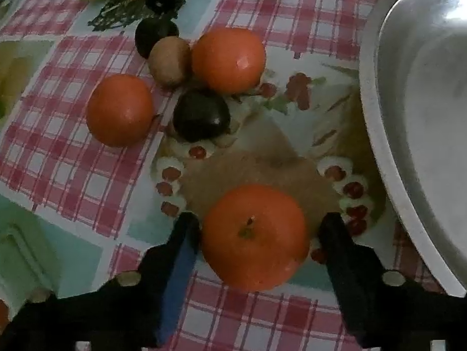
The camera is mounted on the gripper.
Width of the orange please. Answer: 38 millimetres
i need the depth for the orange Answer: 97 millimetres
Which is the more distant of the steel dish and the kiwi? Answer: the kiwi
